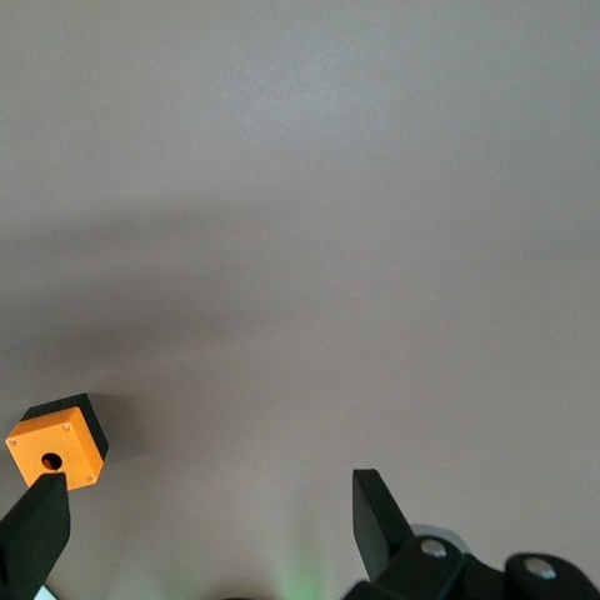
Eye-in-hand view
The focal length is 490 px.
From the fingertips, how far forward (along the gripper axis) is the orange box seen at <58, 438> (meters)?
0.318m ahead.
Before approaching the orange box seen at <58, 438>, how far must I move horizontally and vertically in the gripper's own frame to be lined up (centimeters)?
It's 17.5cm left and 11.7cm down in the gripper's frame.
